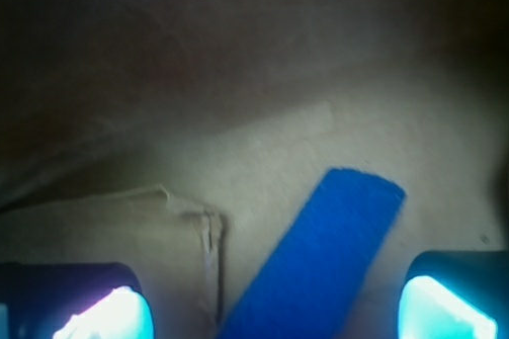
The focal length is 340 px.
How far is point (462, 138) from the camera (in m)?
0.118
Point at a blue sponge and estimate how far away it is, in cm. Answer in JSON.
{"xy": [274, 338], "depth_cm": 9.3}
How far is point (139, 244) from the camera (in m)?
0.119
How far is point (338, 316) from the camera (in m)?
0.093
